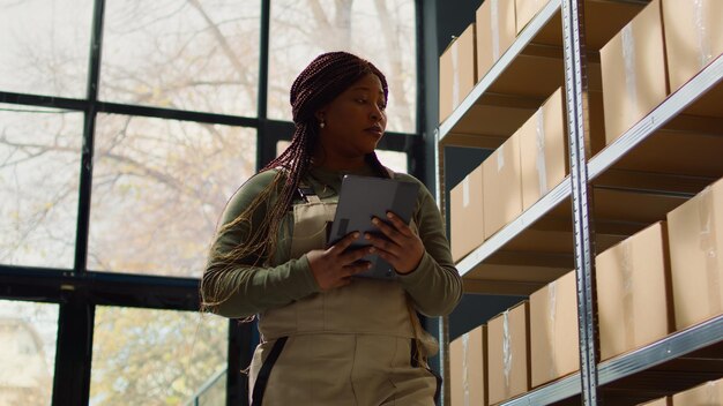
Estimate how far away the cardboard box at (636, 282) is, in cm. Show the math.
Opposite edges: (663, 222), (602, 360)
Real size ≈ 34.0 cm
Size in pixels = √((663 − 602)² + (360 − 222)²) = 151 px
Focal length ≈ 1060 px
Depth = focal length × real size / size in pixels = 1060 × 34.0 / 151 = 238.7 cm
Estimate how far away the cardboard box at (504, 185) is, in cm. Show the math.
Opposite edges: (518, 134), (486, 238)
Real size ≈ 33.4 cm
Size in pixels = √((518 − 486)² + (238 − 134)²) = 109 px
Depth = focal length × real size / size in pixels = 1060 × 33.4 / 109 = 324.8 cm
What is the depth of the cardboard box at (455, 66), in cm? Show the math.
Opposite edges: (473, 23), (440, 121)
Real size ≈ 36.8 cm
Size in pixels = √((473 − 440)² + (121 − 23)²) = 103 px
Depth = focal length × real size / size in pixels = 1060 × 36.8 / 103 = 378.7 cm
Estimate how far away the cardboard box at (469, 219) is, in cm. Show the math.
Opposite edges: (480, 166), (455, 261)
Real size ≈ 32.8 cm
Size in pixels = √((480 − 455)² + (261 − 166)²) = 98 px
Depth = focal length × real size / size in pixels = 1060 × 32.8 / 98 = 354.8 cm
